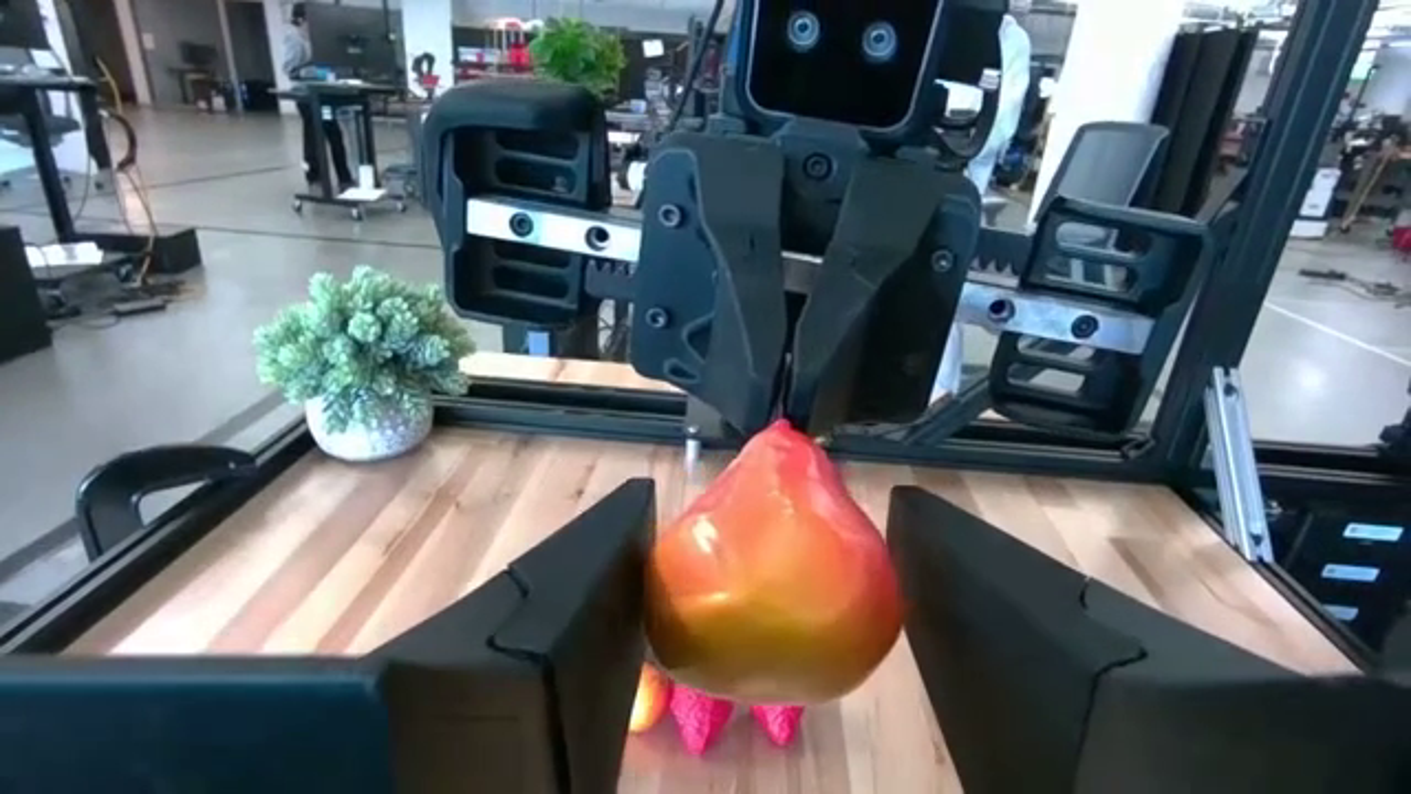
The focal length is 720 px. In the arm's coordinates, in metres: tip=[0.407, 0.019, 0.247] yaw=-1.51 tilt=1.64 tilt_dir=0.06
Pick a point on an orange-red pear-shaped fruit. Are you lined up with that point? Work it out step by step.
Orange-red pear-shaped fruit: at (772, 576)
Going straight down, the gripper lands at: (775, 526)
Offset right in the image ≈ -0.003 m
Offset up in the image ≈ -0.025 m
Image right, in the arm's axes = (cos(yaw), sin(yaw)) = (cos(-1.51), sin(-1.51)) = (0.061, -0.998)
Image up, in the arm's axes = (-sin(yaw), cos(yaw)) = (0.998, 0.061)
Move = offset right · image right + offset up · image up = -0.003 · (0.061, -0.998) + (-0.025) · (0.998, 0.061) = (-0.025, 0.001) m
Goal = tip + move = (0.407, 0.019) + (-0.025, 0.001) = (0.382, 0.020) m
Distance to move = √((-0.025)² + 0.001²) = 0.025 m
Lined up (within 0.02 m)? 0.025 ≥ 0.02, so no
